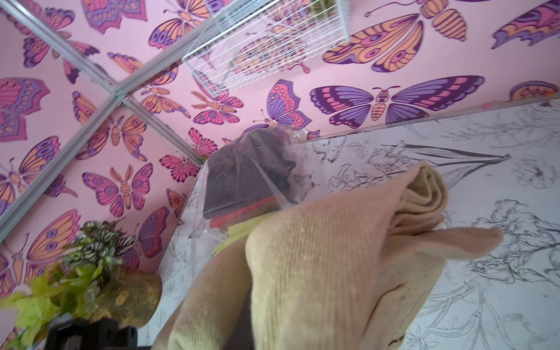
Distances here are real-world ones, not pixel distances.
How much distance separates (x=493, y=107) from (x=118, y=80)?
3.518 ft

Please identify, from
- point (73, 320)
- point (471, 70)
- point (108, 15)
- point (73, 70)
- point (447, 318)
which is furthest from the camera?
point (73, 70)

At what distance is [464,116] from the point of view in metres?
0.463

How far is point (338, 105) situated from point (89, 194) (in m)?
0.815

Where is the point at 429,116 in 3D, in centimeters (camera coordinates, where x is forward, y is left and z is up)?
(52.4, -41.2, 13.6)

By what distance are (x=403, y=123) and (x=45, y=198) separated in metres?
1.012

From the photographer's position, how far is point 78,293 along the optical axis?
500 millimetres

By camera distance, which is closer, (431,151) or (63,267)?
(431,151)

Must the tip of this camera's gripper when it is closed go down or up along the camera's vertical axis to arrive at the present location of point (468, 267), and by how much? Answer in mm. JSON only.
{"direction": "down", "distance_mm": 101}

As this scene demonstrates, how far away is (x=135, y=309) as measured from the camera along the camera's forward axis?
1.879ft

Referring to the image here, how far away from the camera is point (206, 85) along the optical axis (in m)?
0.618

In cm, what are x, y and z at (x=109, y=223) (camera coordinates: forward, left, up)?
(65.6, 55.3, -16.1)

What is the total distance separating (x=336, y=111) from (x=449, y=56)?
26.0cm

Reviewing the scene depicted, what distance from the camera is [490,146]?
16.00 inches

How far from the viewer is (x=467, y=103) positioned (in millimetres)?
477

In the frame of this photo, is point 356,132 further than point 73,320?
Yes

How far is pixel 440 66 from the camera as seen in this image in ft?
1.414

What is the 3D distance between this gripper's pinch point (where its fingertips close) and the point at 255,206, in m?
0.431

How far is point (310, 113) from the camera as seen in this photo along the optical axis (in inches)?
24.19

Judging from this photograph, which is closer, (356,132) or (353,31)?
(353,31)

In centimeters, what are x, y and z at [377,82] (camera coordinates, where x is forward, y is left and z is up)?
(49.0, -25.6, 20.7)

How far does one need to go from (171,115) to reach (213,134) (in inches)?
6.76

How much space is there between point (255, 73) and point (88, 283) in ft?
2.273

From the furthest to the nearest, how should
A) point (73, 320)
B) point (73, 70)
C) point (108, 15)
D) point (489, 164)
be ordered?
point (73, 70) > point (108, 15) > point (489, 164) > point (73, 320)

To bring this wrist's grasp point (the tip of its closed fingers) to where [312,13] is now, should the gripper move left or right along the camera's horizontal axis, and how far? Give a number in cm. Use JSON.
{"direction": "right", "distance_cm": 7.6}

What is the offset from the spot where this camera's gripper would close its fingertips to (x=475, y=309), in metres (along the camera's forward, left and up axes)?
(0.209, -0.311, -0.148)

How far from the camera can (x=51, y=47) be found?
22.82 inches
